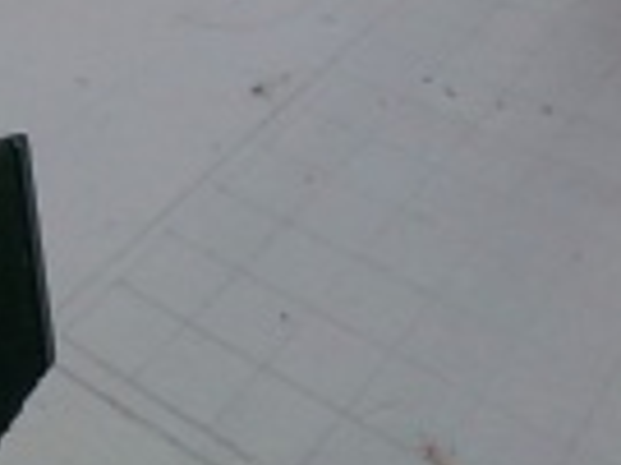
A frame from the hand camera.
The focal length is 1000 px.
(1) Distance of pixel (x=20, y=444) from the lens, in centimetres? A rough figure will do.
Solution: 23cm.
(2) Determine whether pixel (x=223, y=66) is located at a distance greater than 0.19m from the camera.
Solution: Yes.
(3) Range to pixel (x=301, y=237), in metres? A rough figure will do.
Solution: 0.27m.
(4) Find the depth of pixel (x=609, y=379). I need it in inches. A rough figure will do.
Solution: 9in.
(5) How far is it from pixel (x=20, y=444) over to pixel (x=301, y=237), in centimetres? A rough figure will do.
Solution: 8cm.
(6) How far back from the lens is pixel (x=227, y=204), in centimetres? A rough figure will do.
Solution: 28cm.
